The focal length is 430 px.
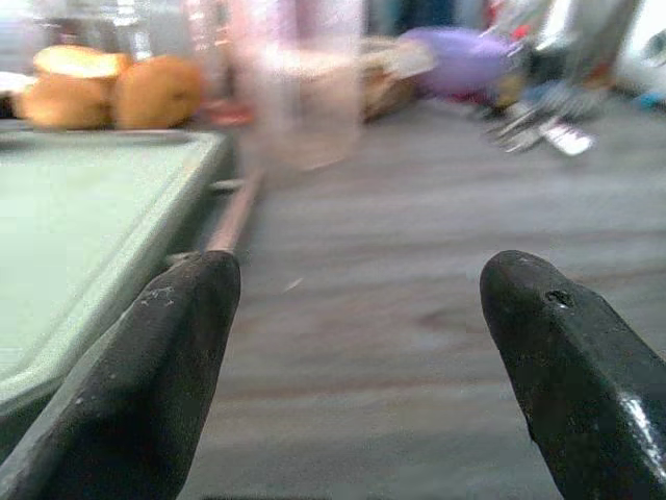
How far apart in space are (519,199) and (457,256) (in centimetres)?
9.5

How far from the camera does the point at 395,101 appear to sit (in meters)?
0.45

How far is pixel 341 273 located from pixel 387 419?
3.50 inches

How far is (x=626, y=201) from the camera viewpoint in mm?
297

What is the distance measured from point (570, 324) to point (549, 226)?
22.3 cm

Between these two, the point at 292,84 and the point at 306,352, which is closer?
the point at 306,352

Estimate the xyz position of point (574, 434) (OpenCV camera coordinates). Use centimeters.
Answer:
(3.7, 2.9, 6.5)

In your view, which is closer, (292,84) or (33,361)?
(33,361)

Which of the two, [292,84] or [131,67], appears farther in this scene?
[131,67]

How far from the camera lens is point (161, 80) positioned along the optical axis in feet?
1.31

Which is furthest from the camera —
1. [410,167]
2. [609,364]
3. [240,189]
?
[410,167]

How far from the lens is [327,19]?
0.948 ft

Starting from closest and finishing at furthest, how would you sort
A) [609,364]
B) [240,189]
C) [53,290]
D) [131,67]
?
[609,364] → [53,290] → [240,189] → [131,67]

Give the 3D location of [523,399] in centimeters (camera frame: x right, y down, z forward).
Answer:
(3.6, 2.9, 8.1)

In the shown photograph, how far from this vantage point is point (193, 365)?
7.2cm

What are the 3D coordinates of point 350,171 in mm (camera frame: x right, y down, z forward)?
(11, -61, 336)

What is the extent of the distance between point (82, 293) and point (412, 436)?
0.14m

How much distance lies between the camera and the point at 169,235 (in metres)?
0.22

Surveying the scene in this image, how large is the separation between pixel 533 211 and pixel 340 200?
13.0 cm

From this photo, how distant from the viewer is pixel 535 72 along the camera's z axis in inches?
22.04

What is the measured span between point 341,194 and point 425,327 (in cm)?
13.9

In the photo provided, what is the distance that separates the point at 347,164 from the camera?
0.35 meters

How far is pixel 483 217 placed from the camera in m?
0.28
